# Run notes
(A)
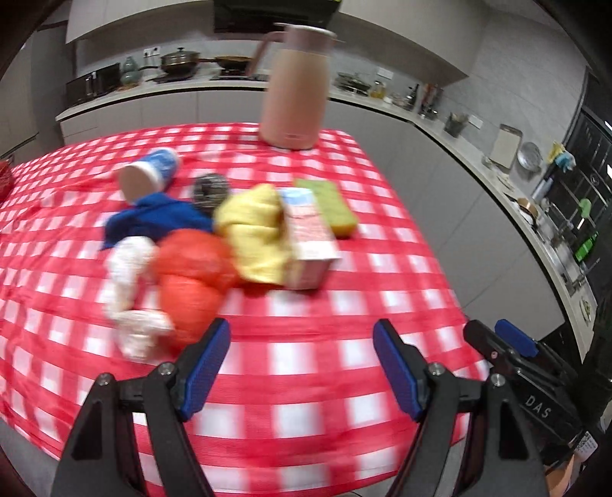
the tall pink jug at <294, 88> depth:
33.9 cm.
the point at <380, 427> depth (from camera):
16.2 cm.
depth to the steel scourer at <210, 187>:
24.5 cm.
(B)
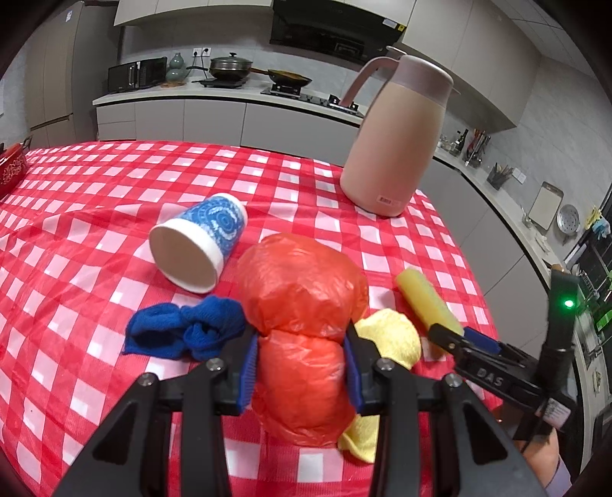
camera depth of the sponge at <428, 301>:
21.8 cm.
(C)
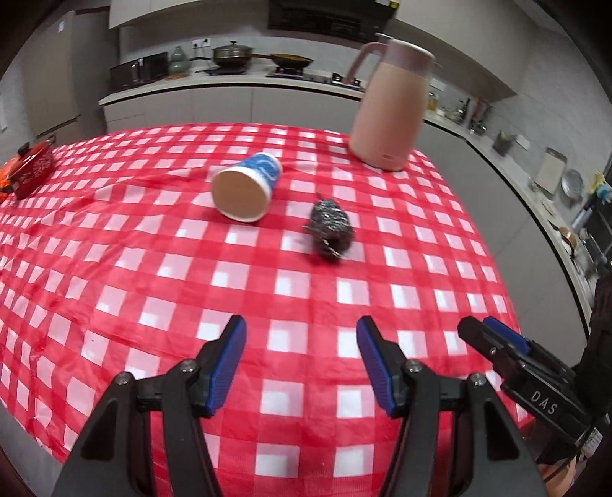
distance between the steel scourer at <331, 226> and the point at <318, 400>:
16.7 cm.
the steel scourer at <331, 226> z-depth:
23.8 cm.
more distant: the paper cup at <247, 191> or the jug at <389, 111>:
The jug.
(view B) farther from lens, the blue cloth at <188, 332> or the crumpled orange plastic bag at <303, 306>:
The blue cloth.
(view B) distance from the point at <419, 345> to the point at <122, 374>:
24.1 cm.
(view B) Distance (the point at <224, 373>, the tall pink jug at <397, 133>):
33.5 cm.
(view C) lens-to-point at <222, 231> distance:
26.6 cm.
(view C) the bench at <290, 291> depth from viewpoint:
23.1 cm.
